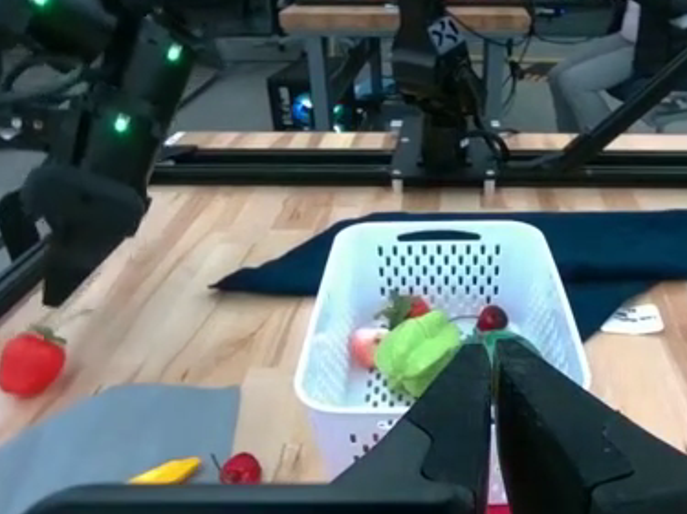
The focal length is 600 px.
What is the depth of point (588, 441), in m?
0.07
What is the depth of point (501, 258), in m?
0.43
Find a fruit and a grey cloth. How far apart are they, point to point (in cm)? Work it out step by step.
Fruit: at (32, 361), depth ≈ 39.6 cm
Grey cloth: at (141, 425), depth ≈ 37.2 cm
Offset across the image ≈ 9.4 cm
Depth offset = 39.6 - 37.2 = 2.4 cm
Straight-line distance = √(offset across the image² + depth offset²) = √(9.4² + 2.4²) = 9.7 cm
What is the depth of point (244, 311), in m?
0.49
